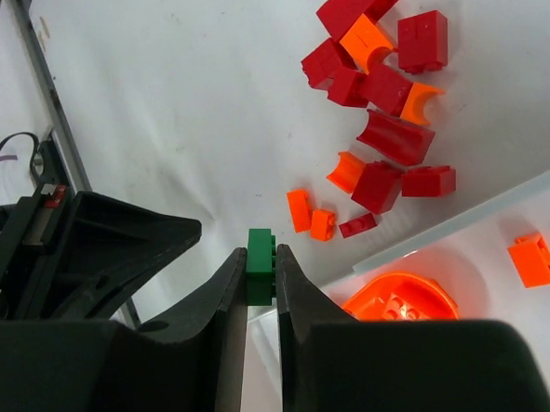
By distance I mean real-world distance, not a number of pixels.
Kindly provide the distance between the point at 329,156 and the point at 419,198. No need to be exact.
I'd say 0.05 metres.
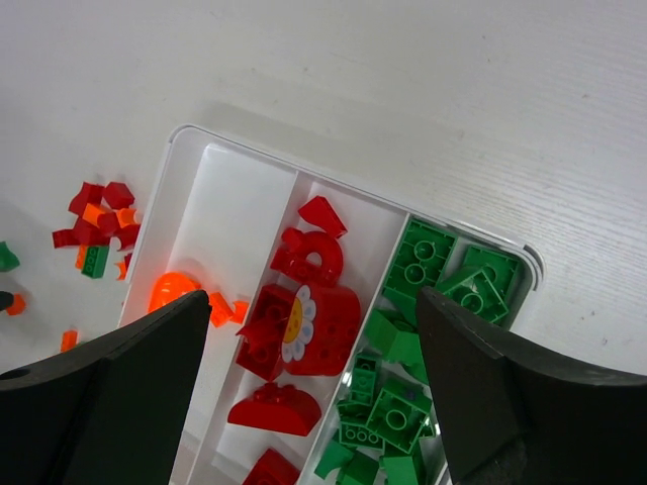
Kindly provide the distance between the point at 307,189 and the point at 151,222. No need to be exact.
I'd say 0.13 metres.
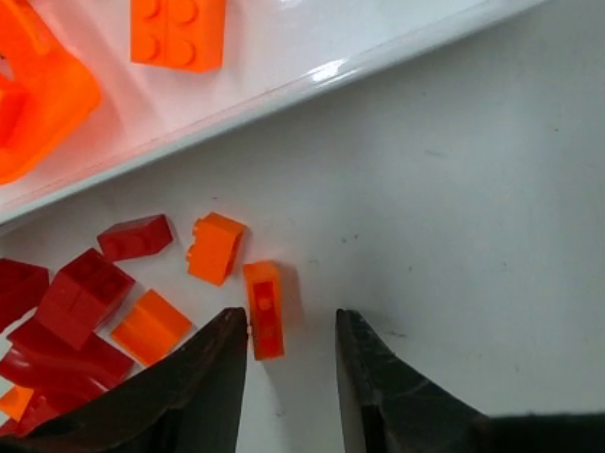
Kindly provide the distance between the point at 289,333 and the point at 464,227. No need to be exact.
I'd say 0.06 metres.
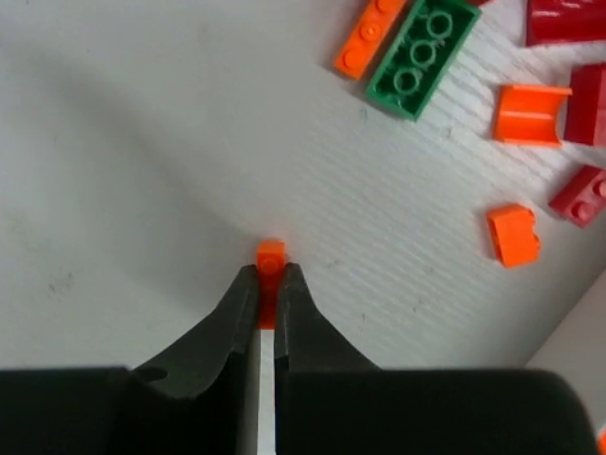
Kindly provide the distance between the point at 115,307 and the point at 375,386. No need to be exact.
I'd say 0.14 metres.
